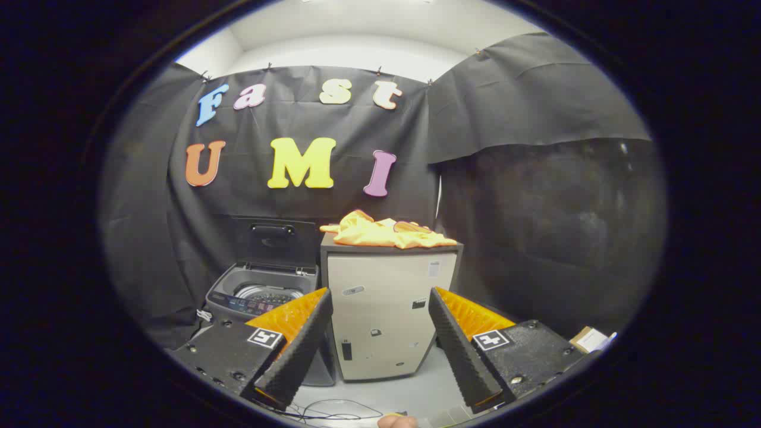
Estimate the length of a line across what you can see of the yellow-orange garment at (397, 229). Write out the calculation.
Real size: about 35.8 cm
Edge pixels: (328, 225), (440, 233)
Apparent size = sqrt((440 - 328)^2 + (233 - 225)^2) = 112 px
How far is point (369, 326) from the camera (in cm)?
48.8
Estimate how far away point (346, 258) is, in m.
0.439
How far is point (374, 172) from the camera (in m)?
1.060
